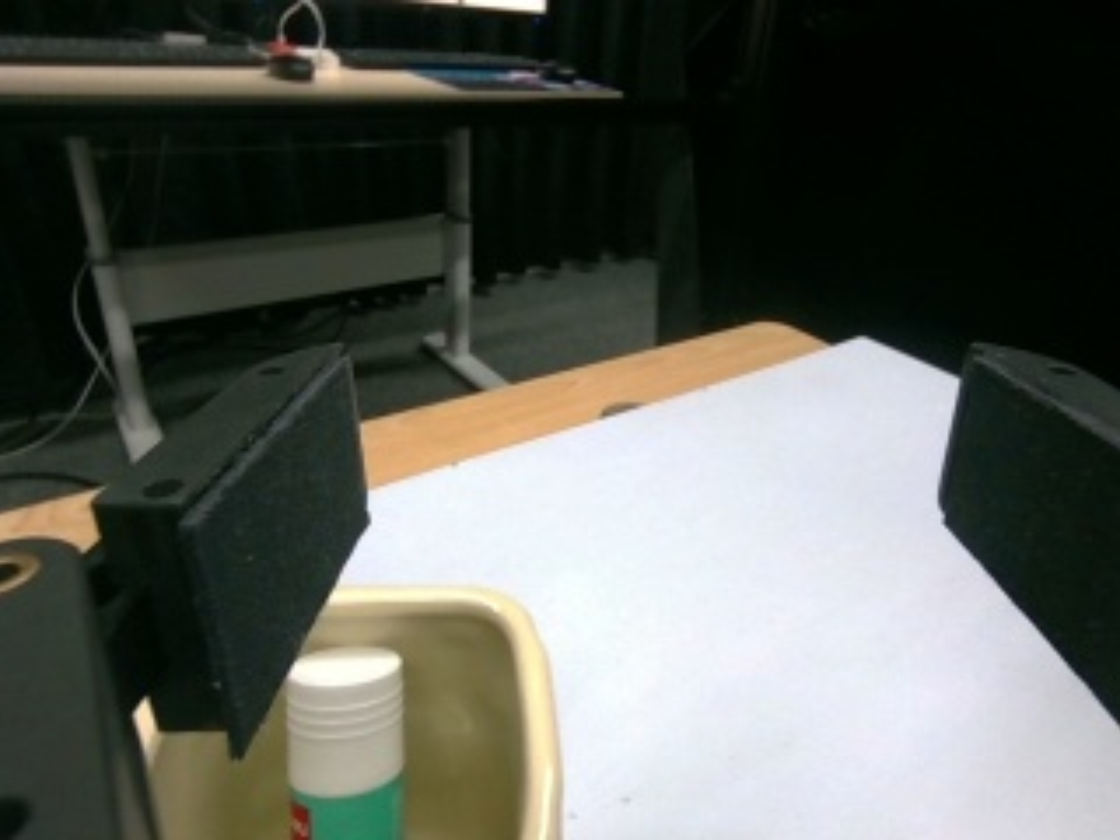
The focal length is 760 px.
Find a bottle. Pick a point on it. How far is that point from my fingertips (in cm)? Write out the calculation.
Where the fingertips would meet: pixel (671, 464), depth ≈ 11.2 cm
Bottle: pixel (348, 743), depth ≈ 16.3 cm
Forward = object depth − fingertip depth = 16.3 − 11.2 = 5.1 cm
Right of the fingertips ≈ -6.5 cm
Down from the fingertips ≈ 6.3 cm
Total distance = √(forward² + right² + down²) = √(5.1² + (-6.5)² + 6.3²) = 10.4 cm
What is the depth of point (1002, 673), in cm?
32.3
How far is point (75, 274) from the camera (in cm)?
159.4
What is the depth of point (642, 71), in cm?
258.1
